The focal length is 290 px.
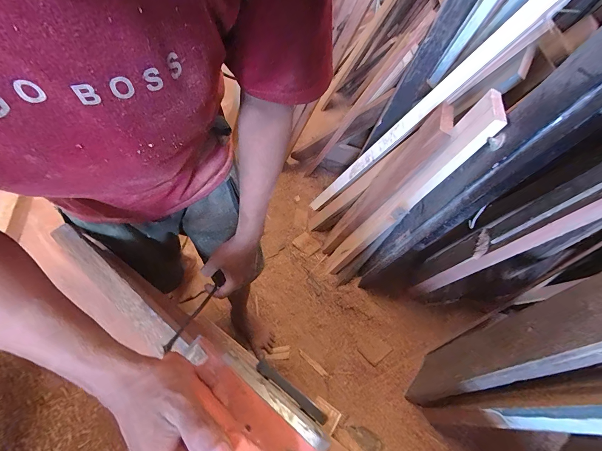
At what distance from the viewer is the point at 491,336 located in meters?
0.926

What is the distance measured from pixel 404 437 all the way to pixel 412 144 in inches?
33.28

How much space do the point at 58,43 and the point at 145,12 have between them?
5.2 cm

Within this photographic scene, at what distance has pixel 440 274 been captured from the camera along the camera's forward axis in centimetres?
91.3

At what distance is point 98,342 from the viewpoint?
10.01 inches

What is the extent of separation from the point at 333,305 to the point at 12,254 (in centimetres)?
104.4

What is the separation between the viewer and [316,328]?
118.5 cm

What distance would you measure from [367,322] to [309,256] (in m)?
0.376

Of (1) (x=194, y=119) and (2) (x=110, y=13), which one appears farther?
(1) (x=194, y=119)

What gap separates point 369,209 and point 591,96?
0.648m

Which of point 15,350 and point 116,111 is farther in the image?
point 15,350

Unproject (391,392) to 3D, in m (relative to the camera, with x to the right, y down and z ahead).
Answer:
(0.294, 0.543, 0.950)

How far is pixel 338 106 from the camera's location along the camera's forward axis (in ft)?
6.916

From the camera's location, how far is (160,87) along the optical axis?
0.222 m

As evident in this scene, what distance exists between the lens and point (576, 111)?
0.437 m

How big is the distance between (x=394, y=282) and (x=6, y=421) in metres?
1.233

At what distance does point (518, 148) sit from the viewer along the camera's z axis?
538 mm

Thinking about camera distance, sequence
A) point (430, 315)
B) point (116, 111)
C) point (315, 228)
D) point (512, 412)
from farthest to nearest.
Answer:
point (315, 228), point (430, 315), point (512, 412), point (116, 111)

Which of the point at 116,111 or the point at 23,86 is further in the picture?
the point at 116,111

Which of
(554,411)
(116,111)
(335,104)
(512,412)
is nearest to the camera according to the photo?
(116,111)

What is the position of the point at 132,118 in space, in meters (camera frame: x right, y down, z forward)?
(-0.136, -0.086, 0.235)

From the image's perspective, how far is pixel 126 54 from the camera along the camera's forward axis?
187 mm

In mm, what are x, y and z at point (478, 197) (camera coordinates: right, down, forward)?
(363, -57, 597)
